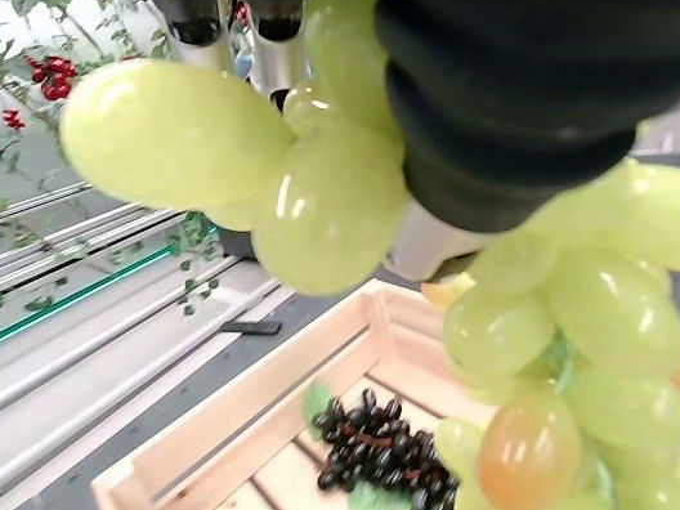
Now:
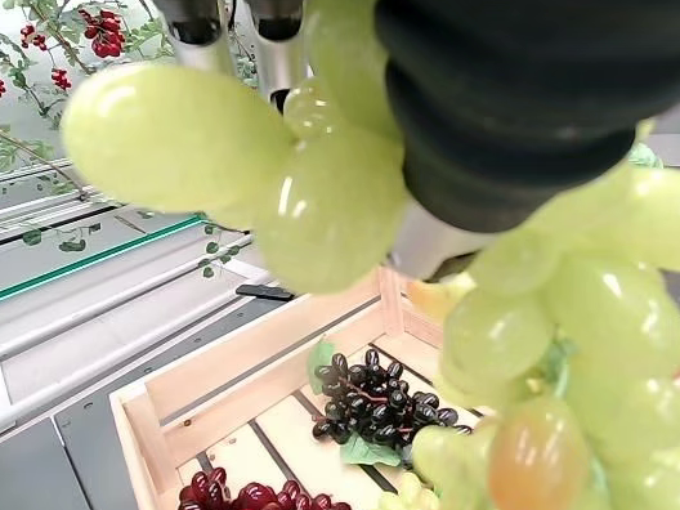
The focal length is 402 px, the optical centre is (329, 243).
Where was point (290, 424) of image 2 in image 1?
[292, 476]
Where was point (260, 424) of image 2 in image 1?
[261, 480]
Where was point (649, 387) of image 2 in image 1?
moved
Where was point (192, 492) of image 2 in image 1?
out of view
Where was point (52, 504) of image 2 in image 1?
out of view
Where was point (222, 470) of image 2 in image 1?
out of view
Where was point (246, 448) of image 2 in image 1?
out of view
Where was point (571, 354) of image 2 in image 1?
moved
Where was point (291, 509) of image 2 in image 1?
out of view
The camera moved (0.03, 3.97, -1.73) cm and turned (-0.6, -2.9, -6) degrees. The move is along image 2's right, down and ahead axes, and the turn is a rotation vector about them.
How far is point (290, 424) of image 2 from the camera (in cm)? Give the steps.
Match in image 1: (292, 476)
Lens distortion: small
With the camera's turn undone = (292, 476) rotated by (0.6, 2.9, 6) degrees = (289, 465)
Parallax in y = 465 - 424 = 41 px
Pixels from centre = 465 - 243 = 222 px
Depth = (focal length * move down - pixels from centre * move ahead) / parallax = (402 * 3.97 - 222 * (-1.73)) / 41 = (1595.94 - (-384.06)) / 41 = 1980 / 41 = 48.3 cm
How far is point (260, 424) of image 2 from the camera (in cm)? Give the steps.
Match in image 1: (261, 480)
Lens distortion: small
With the camera's turn undone = (261, 480) rotated by (0.6, 2.9, 6) degrees = (258, 465)
Parallax in y = 465 - 424 = 41 px
Pixels from centre = 465 - 243 = 222 px
Depth = (focal length * move down - pixels from centre * move ahead) / parallax = (402 * 3.97 - 222 * (-1.73)) / 41 = (1595.94 - (-384.06)) / 41 = 1980 / 41 = 48.3 cm
